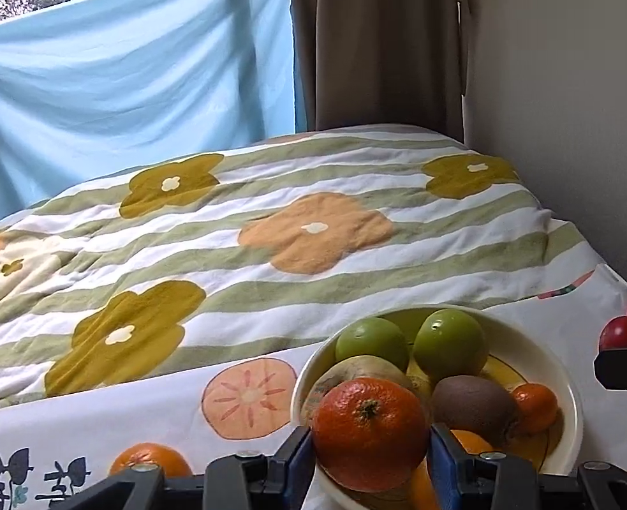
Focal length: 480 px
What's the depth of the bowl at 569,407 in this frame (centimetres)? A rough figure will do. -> Maybe 28 cm.
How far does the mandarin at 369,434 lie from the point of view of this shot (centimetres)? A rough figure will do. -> Roughly 13 cm.
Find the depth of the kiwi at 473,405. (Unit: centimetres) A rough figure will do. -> Somewhere near 28 cm.
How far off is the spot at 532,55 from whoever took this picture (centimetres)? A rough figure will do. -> 105 cm from the camera.
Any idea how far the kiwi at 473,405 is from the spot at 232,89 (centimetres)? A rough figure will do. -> I get 146 cm.
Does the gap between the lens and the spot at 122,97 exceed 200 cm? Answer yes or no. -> No.
